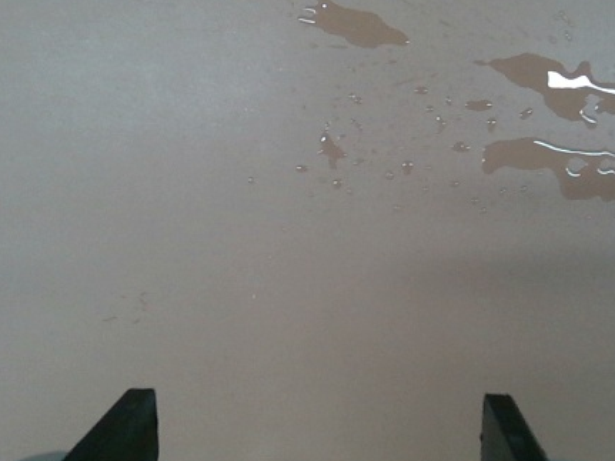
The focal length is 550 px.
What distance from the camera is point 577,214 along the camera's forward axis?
597mm

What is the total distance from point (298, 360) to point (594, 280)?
35.4 cm

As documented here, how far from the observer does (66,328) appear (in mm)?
668

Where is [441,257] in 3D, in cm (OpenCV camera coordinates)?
(15.3, 3.1, 61.8)

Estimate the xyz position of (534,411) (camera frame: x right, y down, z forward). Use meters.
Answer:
(0.273, 0.218, 0.647)

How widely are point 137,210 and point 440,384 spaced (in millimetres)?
402

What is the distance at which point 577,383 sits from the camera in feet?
2.086

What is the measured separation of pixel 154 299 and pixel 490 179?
40.4 cm

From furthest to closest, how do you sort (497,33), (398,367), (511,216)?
(398,367), (511,216), (497,33)

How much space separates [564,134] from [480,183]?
10.6cm

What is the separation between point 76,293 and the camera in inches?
25.92

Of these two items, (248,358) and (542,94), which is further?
(248,358)

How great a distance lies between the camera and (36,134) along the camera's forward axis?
62.5 cm

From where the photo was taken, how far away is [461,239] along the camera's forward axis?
2.009 ft

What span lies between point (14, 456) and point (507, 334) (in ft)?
1.997

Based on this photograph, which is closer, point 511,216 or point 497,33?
point 497,33

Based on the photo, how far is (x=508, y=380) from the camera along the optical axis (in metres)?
0.641

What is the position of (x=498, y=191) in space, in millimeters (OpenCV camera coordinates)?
(213, -43, 599)

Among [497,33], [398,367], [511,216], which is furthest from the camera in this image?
[398,367]

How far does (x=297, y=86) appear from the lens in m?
0.593

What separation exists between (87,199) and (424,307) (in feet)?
1.306

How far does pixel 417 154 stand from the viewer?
1.962ft
